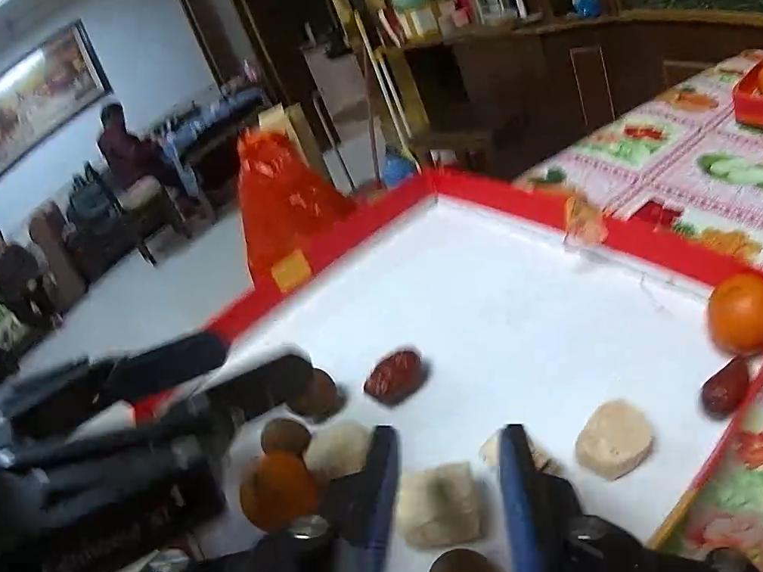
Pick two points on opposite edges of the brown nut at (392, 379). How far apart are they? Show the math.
Physical size ≈ 2.8 cm
Endpoints: (371, 396), (420, 358)
Size in pixels = √((420 − 371)² + (396 − 358)²) = 62 px
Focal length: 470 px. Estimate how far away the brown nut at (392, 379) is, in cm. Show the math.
Distance from the camera = focal length × physical size ÷ size in pixels = 470 × 2.8 ÷ 62 = 21.2 cm
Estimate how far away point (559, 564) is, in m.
0.071
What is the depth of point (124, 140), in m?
2.669
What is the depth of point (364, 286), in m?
0.290
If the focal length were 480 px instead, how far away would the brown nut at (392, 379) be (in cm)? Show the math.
Distance from the camera = focal length × physical size ÷ size in pixels = 480 × 2.8 ÷ 62 = 21.7 cm
